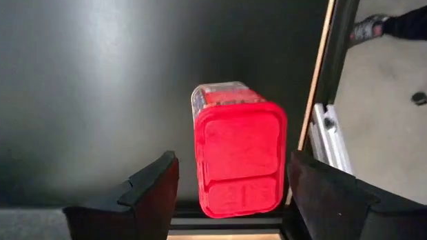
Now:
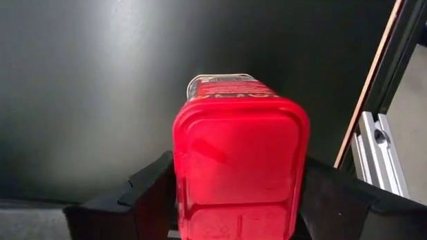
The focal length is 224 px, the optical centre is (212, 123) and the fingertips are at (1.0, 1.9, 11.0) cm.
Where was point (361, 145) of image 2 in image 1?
[316, 130]
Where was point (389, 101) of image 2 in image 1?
[334, 93]
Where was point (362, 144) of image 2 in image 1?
[316, 129]
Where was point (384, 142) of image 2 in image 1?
[332, 128]
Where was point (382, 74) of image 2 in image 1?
[326, 72]
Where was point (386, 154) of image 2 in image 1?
[333, 138]
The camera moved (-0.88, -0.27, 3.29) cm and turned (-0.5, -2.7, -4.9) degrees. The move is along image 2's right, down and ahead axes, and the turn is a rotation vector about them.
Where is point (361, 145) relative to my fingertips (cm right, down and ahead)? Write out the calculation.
Match in image 1: (316, 130)
Lens distortion: small
With the camera's turn undone = (316, 130) rotated by (0.5, 2.7, 4.9) degrees = (328, 138)
Disparity in x = 328 - 361 = -33 px
Pixels from centre = 328 - 212 = 116 px
Depth = (focal length * move right - pixels from centre * move ahead) / disparity = (224 * (-0.88) - 116 * 3.29) / (-33) = (-197.12 - 381.64) / (-33) = -578.76 / (-33) = 17.5 cm
Right of the camera ≈ 11.9 cm
Down from the camera ≈ 1.8 cm
Offset = (right, down, depth) - fingertips = (11.9, 1.8, 17.5) - (1.0, 1.9, 11.0) = (10.9, -0.1, 6.5) cm
Is that point where the fingertips would close? no
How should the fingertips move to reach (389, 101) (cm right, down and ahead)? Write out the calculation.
Match in image 1: (334, 93)
Lens distortion: small
With the camera's turn undone = (334, 93) rotated by (0.5, 2.7, 4.9) degrees = (350, 101)
Disparity in x = 350 - 389 = -39 px
Pixels from centre = 350 - 212 = 138 px
Depth = (focal length * move right - pixels from centre * move ahead) / disparity = (224 * (-0.88) - 138 * 3.29) / (-39) = (-197.12 - 454.02) / (-39) = -651.14 / (-39) = 16.7 cm
Right of the camera ≈ 13.4 cm
Down from the camera ≈ -1.7 cm
Offset = (right, down, depth) - fingertips = (13.4, -1.7, 16.7) - (1.0, 1.9, 11.0) = (12.4, -3.6, 5.7) cm
Is that point where the fingertips would close? no
